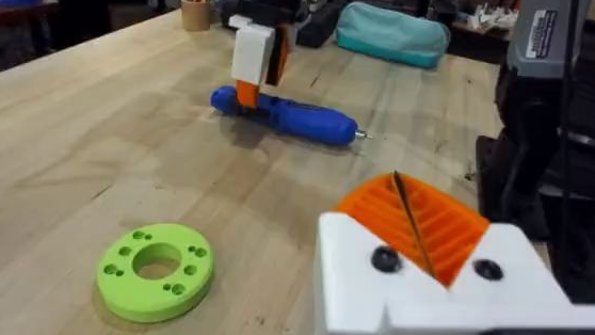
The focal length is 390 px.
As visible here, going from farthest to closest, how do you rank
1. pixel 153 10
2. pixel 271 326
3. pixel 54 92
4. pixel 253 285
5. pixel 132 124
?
pixel 153 10
pixel 54 92
pixel 132 124
pixel 253 285
pixel 271 326

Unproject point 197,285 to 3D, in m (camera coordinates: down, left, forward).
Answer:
(0.091, 0.077, 0.301)

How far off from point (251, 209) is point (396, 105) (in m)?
0.359

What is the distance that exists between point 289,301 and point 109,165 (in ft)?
0.854

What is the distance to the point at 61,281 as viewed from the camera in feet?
1.024

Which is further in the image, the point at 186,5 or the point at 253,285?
the point at 186,5

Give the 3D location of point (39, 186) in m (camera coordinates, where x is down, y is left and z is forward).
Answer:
(0.019, 0.262, 0.397)

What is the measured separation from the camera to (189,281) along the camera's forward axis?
0.302 m

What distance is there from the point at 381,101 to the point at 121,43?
19.68 inches

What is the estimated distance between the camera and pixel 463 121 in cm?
63.1

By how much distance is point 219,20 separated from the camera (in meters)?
0.912

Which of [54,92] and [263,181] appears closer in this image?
[263,181]

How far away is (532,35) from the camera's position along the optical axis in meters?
0.376

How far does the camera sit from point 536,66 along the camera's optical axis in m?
0.383

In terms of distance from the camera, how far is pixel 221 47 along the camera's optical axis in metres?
0.779

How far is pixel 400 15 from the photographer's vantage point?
0.817 metres

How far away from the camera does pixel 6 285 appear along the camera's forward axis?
30.4 cm

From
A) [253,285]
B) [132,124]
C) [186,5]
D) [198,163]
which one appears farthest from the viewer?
[186,5]

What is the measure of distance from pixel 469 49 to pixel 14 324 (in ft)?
3.906

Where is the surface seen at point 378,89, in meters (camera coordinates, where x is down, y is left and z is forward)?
(-0.141, -0.145, 0.697)

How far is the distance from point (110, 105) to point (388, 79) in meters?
0.485

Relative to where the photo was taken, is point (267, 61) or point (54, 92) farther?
point (54, 92)

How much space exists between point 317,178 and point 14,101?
0.421 m
